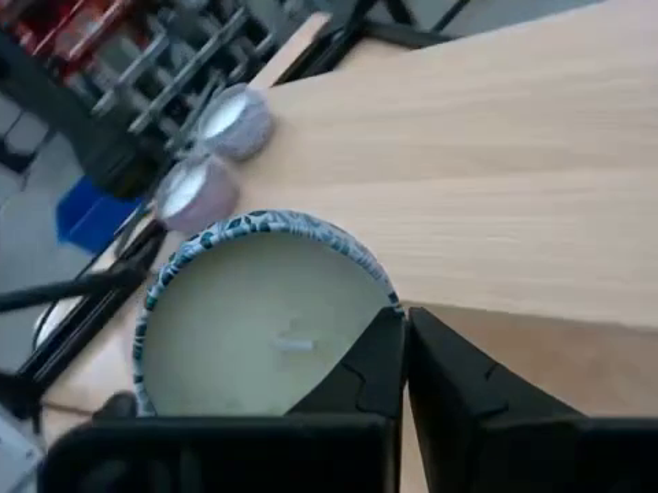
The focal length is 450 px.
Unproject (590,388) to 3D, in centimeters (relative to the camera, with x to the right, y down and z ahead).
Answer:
(17.7, 9.6, 28.6)

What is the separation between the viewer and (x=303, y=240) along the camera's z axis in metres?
0.09

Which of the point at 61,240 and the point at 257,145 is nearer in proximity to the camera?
the point at 257,145

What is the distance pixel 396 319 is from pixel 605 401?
0.26 m

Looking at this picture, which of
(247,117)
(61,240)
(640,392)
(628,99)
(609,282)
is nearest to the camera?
(609,282)

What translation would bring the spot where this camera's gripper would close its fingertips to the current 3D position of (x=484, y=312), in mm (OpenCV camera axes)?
(55, 12, 94)

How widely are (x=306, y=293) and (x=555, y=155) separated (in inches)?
7.04

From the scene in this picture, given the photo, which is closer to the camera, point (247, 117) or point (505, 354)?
point (505, 354)

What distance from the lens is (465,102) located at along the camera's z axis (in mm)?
273

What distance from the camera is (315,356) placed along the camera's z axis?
4.03 inches

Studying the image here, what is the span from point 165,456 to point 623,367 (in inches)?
12.92

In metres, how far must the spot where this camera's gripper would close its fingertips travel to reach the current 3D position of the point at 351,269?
0.02

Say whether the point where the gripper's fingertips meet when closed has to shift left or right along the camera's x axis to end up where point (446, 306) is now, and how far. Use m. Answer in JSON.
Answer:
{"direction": "right", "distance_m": 0.040}

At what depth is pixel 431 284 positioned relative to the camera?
0.22 metres

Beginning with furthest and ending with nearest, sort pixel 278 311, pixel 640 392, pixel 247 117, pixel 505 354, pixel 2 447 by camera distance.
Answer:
1. pixel 2 447
2. pixel 247 117
3. pixel 505 354
4. pixel 640 392
5. pixel 278 311

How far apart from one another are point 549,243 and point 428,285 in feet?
0.20

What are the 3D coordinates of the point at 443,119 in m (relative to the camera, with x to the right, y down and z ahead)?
(0.073, -0.080, 0.277)

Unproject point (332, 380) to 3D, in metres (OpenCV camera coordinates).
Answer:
(0.001, 0.021, 0.068)

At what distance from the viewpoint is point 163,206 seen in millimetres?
360

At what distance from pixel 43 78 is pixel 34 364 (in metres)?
0.43

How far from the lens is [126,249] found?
0.74 metres

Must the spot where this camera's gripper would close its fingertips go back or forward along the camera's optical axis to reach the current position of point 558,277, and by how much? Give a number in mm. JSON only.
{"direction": "forward", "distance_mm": 80}

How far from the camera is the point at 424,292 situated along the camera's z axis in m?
0.22

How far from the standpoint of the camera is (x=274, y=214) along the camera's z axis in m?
0.09

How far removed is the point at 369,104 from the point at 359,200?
0.09 m

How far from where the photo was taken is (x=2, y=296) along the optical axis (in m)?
0.61

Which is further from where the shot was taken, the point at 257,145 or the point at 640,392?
the point at 257,145
